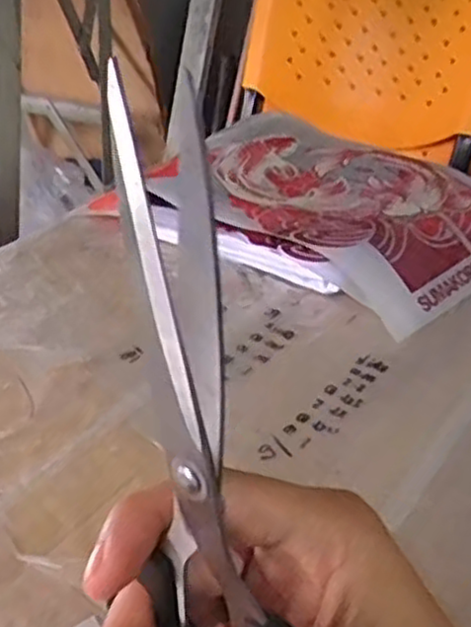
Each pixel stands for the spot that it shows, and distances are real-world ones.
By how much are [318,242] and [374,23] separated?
85.8cm

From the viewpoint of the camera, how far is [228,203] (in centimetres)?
73.0

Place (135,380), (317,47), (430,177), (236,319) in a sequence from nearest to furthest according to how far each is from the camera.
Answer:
(135,380)
(236,319)
(430,177)
(317,47)

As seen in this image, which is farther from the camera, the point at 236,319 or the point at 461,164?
the point at 461,164

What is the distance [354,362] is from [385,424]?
0.08 metres

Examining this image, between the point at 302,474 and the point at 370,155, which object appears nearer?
the point at 302,474

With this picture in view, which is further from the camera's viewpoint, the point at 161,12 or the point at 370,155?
the point at 161,12

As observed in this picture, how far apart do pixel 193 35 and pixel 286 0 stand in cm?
18.3

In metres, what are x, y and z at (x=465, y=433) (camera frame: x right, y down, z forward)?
(0.159, 0.084, 0.505)

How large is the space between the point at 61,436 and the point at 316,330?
0.805ft

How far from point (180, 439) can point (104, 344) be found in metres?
0.14

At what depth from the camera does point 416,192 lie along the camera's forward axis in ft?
2.43

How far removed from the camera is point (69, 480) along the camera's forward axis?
46.3 centimetres

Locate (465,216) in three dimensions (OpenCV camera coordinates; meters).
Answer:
(0.224, -0.093, 0.729)

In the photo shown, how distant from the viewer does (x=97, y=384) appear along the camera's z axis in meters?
0.55

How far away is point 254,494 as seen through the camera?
0.20 meters

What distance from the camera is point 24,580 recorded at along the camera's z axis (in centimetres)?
39.7

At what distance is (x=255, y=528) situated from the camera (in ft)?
0.63

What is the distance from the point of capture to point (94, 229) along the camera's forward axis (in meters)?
0.78

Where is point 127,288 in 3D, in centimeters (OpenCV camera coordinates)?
(-9.8, -2.2, 66.3)

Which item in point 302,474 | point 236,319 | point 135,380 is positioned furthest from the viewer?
point 236,319

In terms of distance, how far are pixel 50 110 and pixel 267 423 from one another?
1.22 m

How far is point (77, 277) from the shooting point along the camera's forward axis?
2.256ft
